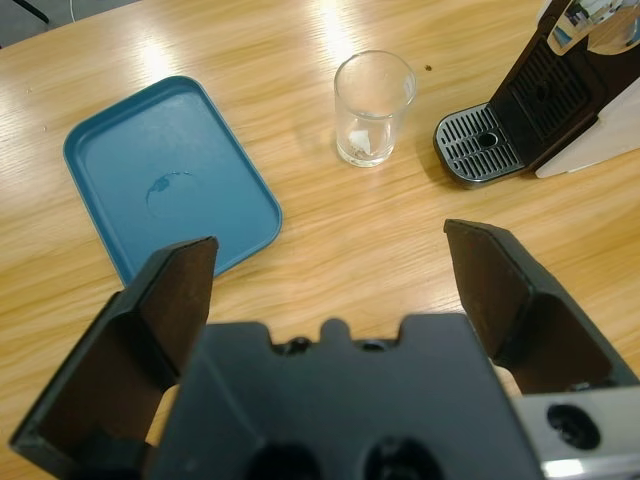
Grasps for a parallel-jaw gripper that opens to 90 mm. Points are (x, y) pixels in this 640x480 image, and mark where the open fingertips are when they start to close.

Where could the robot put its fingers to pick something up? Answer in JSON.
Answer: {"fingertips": [[324, 99], [417, 115]]}

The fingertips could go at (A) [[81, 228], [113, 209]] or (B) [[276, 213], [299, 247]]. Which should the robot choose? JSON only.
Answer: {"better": "A", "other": "finger_hits_object"}

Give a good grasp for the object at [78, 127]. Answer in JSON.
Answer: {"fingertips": [[73, 207], [102, 189]]}

